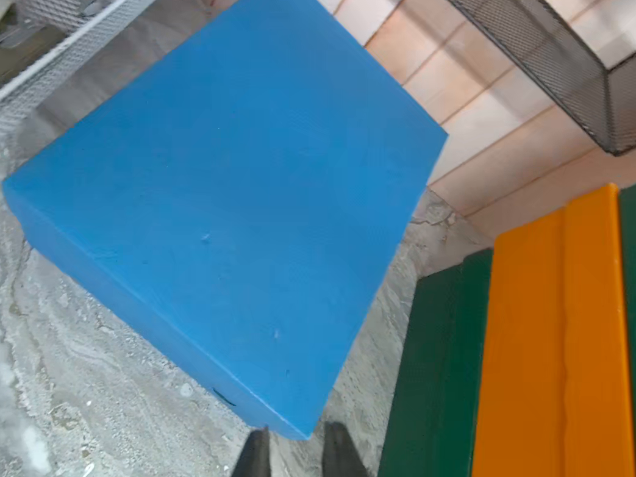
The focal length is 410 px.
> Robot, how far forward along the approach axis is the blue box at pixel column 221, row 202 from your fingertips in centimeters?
21.1 cm.
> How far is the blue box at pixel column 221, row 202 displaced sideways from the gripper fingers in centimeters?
5.7 cm to the left.
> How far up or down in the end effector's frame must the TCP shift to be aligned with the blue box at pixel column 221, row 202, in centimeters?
4.5 cm down.
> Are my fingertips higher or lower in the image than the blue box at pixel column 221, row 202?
Lower.
